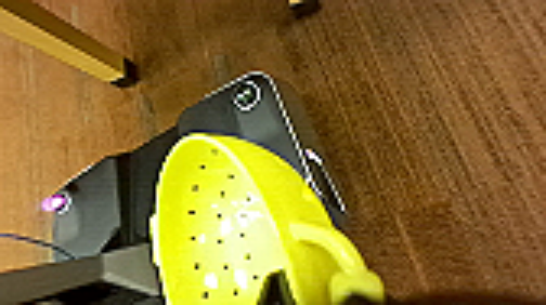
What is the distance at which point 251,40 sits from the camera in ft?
3.008

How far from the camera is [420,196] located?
2.218 feet

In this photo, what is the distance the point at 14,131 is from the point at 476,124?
71.45 inches

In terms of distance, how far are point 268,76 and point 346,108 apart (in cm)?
29.9

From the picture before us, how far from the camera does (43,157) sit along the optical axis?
4.120 feet

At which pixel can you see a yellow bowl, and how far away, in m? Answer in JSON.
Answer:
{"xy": [229, 228], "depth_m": 0.205}

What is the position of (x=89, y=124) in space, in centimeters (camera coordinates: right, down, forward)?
(-72.2, -10.9, 115.8)

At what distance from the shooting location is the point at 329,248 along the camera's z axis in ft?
0.381

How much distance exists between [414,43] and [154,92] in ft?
2.743

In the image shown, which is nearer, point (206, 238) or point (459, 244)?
point (206, 238)

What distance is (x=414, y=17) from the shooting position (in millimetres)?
744

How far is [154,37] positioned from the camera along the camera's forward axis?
108.7 cm

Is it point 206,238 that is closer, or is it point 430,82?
point 206,238

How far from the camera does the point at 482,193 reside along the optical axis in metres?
0.636

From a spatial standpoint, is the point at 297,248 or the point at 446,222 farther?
the point at 446,222

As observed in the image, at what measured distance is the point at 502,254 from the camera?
607mm

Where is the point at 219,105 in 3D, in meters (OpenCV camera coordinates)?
(-0.104, -0.093, 0.579)

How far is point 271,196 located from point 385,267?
649 mm
